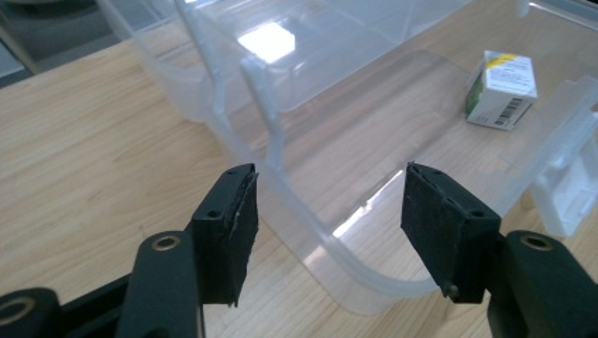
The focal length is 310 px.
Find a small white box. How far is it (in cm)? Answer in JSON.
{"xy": [501, 88], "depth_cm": 28.2}
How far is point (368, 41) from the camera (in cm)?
40.5
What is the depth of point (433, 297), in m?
0.22
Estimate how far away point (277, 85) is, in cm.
35.3
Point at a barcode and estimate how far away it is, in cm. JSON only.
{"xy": [515, 102], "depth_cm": 28.5}
